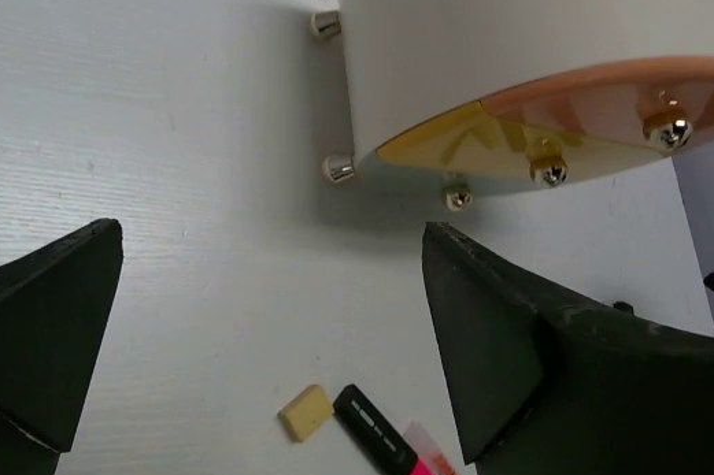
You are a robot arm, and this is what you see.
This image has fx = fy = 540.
1. How far left/right must the TCP travel to sit in line with the pink highlighter at 383,444 (centimetres)? Round it.
7 right
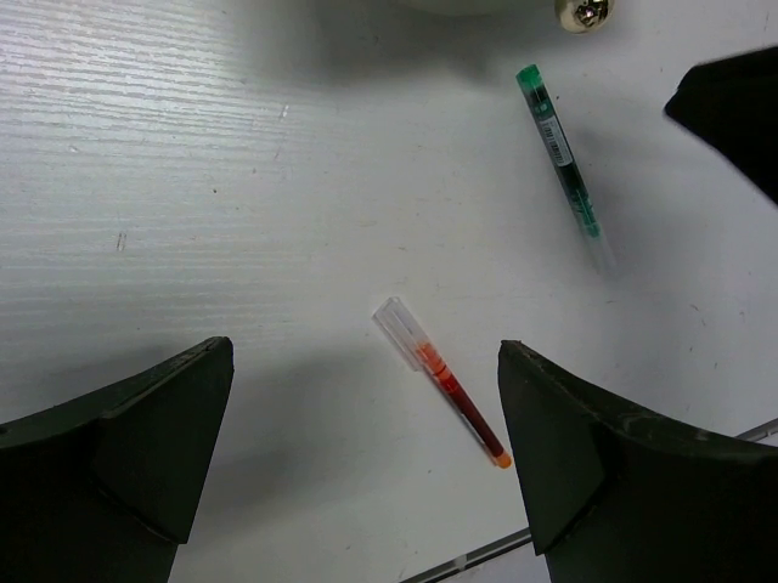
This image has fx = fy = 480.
2. How far left/right must the TCP travel to sit in line with the green pen at 530,81 (centimetres)? Round it.
9 right
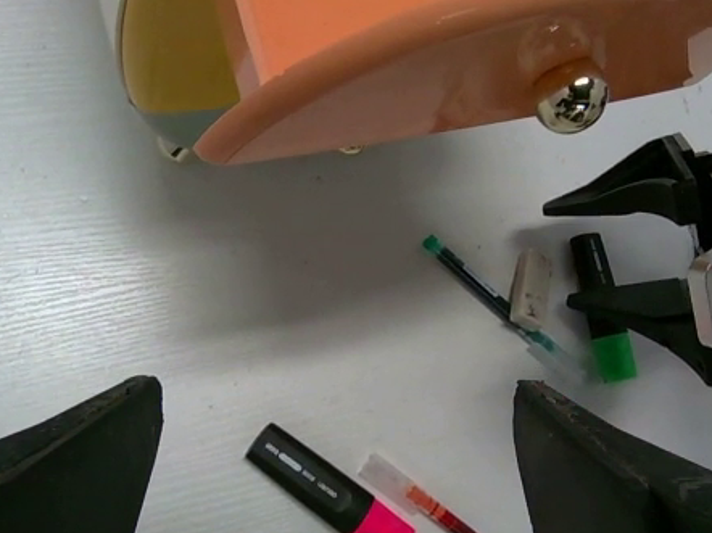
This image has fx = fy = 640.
3. How far left/right must the TCP travel to sit in line with the green highlighter at 611,340 (centimetres)? Round it.
18 right
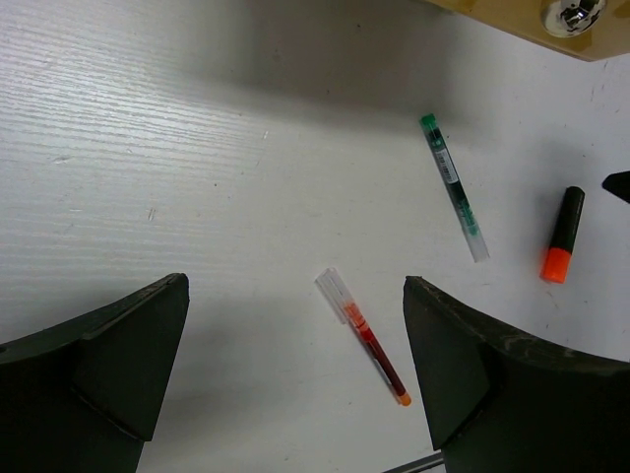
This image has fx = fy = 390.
4. How far left/right must the TCP travel to sit in line with the green-ended highlighter at 471,229 (centimetres)? Round it.
15 right
